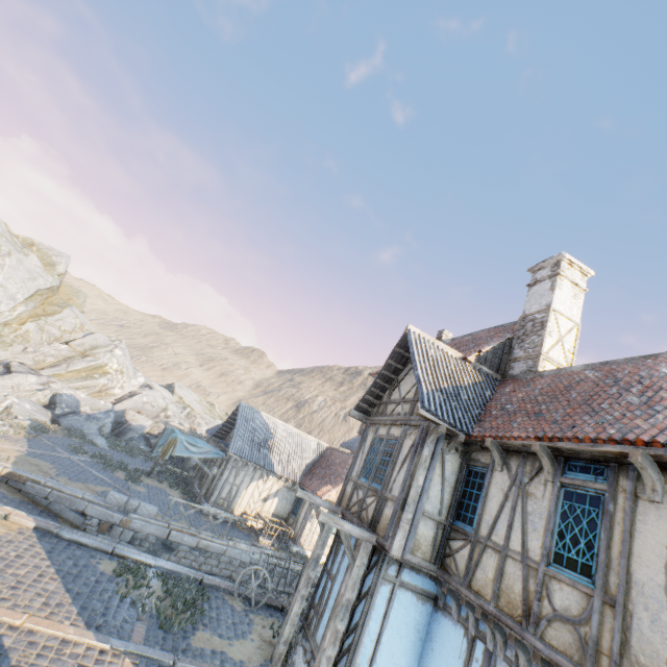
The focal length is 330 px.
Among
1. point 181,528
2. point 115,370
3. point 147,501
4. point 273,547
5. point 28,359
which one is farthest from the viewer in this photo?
point 115,370

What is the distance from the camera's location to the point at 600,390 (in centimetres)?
709

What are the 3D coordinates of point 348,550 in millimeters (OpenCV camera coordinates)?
(345, 4958, 7609)

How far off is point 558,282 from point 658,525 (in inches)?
351

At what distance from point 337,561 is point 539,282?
1145 cm

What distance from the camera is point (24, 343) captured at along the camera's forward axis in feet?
89.5

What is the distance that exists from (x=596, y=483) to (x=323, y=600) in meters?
7.59

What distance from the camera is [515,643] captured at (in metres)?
5.39

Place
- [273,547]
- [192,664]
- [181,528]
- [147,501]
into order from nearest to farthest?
[192,664], [181,528], [147,501], [273,547]

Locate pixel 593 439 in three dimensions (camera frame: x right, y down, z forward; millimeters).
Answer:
(4087, 1663, 5242)

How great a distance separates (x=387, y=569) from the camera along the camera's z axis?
24.9 ft

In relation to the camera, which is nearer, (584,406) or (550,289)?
(584,406)

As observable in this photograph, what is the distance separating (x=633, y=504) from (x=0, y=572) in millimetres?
12580

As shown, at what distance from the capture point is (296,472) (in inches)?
874

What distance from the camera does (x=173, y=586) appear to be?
32.8 ft

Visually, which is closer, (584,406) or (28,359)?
(584,406)

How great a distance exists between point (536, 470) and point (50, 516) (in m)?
16.2

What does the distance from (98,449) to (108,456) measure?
6.40ft

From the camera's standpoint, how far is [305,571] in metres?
9.63

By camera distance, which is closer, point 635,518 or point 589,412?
point 635,518

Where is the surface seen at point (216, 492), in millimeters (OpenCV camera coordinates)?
(-6883, 9330, 19578)

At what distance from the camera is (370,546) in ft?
25.3

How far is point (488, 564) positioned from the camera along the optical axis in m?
6.28
